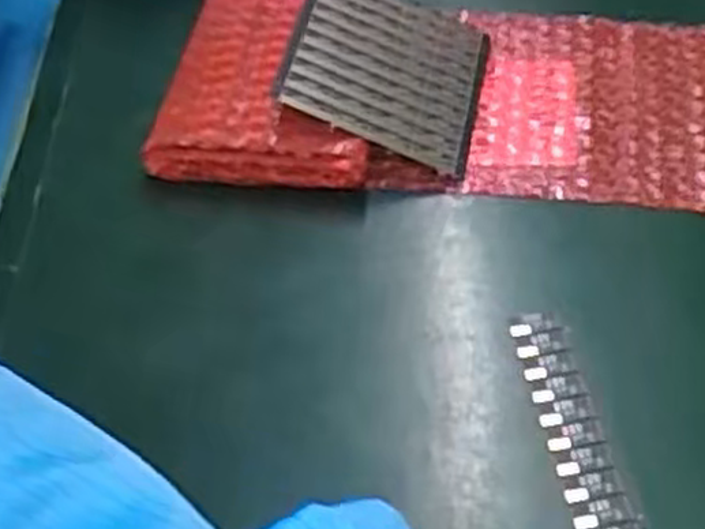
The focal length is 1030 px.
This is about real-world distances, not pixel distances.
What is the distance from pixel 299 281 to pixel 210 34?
14.2 cm

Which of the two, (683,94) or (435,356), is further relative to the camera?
(683,94)

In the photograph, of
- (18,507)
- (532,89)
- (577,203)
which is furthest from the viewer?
(532,89)

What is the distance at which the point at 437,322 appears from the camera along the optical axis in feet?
1.293

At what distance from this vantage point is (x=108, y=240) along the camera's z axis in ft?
1.459

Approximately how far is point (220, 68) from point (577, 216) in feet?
0.567

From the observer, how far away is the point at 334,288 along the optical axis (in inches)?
16.10

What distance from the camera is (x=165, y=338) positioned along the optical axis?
16.06 inches

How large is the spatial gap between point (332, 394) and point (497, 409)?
6.1 centimetres

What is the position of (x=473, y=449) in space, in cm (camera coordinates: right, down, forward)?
(4.2, 6.4, 35.8)

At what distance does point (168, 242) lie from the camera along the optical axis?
44.7 centimetres

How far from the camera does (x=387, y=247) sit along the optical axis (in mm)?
423

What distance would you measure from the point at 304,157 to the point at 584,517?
182 mm

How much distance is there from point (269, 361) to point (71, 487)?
0.119 m

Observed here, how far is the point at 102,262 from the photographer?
1.437 ft

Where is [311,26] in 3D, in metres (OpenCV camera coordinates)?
(-0.020, -0.114, 0.498)

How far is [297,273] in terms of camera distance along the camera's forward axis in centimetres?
41.6

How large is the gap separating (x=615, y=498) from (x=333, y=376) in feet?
0.363

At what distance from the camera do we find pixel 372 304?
40.3cm

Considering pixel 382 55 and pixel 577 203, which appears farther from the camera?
pixel 382 55

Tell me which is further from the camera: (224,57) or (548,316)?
(224,57)

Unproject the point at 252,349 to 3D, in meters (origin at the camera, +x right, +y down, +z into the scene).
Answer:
(-0.038, 0.033, 0.396)

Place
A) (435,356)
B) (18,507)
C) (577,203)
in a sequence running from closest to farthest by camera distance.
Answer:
1. (18,507)
2. (435,356)
3. (577,203)
